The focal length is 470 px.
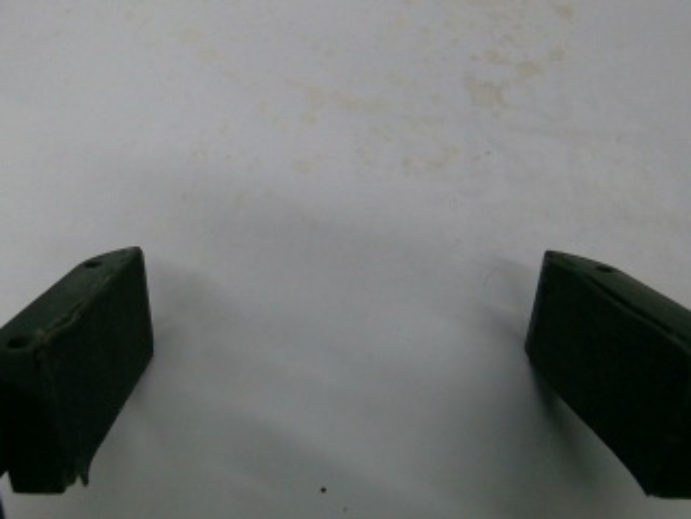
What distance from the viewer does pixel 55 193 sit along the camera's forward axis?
0.112 metres

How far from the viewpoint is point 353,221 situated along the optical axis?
11.7 centimetres

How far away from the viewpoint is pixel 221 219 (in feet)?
0.372

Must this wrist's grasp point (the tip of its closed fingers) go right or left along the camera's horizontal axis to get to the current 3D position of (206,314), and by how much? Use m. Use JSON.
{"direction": "left", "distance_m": 0.029}

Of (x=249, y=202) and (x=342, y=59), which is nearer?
(x=249, y=202)

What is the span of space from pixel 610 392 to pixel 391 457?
0.041 m

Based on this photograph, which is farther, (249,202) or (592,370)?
(249,202)

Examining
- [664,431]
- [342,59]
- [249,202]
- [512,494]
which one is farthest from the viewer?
[342,59]

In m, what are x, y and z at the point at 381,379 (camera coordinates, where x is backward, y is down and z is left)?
(-0.100, 0.025, -0.007)

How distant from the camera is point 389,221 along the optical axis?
0.118 m

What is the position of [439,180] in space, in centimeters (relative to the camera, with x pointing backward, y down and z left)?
(-12.5, -2.1, -2.4)

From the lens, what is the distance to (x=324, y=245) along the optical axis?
0.113 metres

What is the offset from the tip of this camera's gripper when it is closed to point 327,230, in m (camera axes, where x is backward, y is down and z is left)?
(-0.002, -0.014, 0.003)

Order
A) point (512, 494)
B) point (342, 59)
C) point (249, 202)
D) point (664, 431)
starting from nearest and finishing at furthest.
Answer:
point (664, 431) < point (512, 494) < point (249, 202) < point (342, 59)

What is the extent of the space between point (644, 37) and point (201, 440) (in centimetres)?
17.5

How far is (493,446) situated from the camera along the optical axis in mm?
97

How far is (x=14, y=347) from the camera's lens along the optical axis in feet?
0.187

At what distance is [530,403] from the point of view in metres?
0.102

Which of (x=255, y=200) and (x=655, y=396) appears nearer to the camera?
(x=655, y=396)

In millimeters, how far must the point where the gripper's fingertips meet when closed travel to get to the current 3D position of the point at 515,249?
44

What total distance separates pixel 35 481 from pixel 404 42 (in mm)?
145

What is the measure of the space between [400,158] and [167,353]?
0.076 meters

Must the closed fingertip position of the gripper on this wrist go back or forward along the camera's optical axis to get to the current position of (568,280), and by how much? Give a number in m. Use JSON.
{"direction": "back", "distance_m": 0.030}

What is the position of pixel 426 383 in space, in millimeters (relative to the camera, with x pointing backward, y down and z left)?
(-101, 26, -17)

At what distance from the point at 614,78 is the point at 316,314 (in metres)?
0.117

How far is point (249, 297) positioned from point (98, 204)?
46 millimetres

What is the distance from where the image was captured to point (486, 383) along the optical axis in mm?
102
